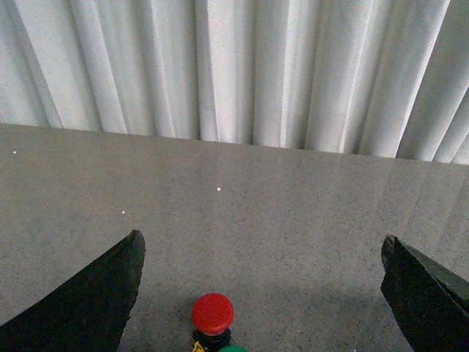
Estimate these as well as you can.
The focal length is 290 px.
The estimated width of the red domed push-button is 0.04 m.
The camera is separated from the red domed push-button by 0.26 m.
